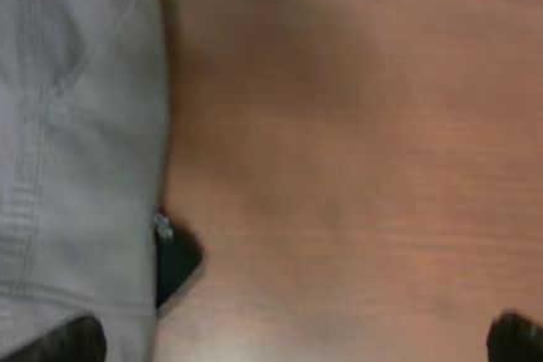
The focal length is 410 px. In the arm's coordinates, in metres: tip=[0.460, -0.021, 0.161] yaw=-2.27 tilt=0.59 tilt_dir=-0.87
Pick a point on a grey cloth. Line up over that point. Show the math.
Grey cloth: pixel (32, 78)
Going straight down, the gripper lands at: (265, 276)
Offset right in the image ≈ -0.125 m
Offset up in the image ≈ 0.104 m
Image right, in the arm's axes = (cos(yaw), sin(yaw)) = (cos(-2.27), sin(-2.27)) = (-0.644, -0.765)
Image up, in the arm's axes = (-sin(yaw), cos(yaw)) = (0.765, -0.644)
Move = offset right · image right + offset up · image up = -0.125 · (-0.644, -0.765) + 0.104 · (0.765, -0.644) = (0.160, 0.029) m
Goal = tip + move = (0.460, -0.021) + (0.160, 0.029) = (0.620, 0.008) m
Length of the move = √(0.160² + 0.029²) = 0.163 m
Already lined up (within 0.02 m)? 0.163 ≥ 0.02, so no
